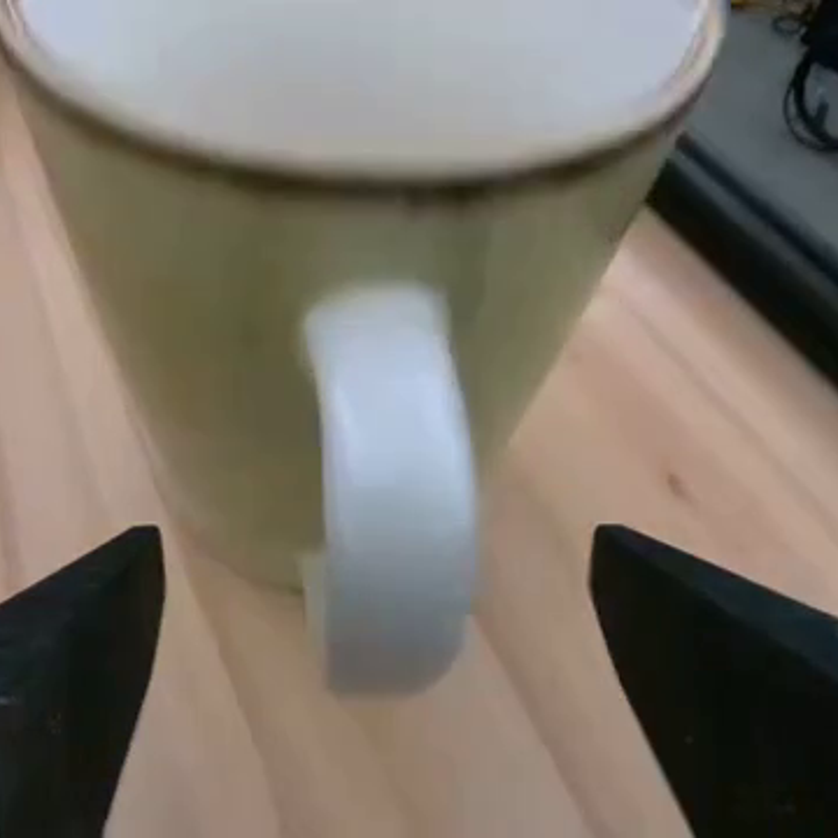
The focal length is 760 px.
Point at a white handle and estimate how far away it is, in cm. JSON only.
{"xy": [392, 583], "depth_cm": 7.4}
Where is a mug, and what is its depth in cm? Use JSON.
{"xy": [354, 171], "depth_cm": 7.4}
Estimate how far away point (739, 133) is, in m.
1.761
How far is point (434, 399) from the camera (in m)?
0.077
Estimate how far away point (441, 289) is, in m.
0.084
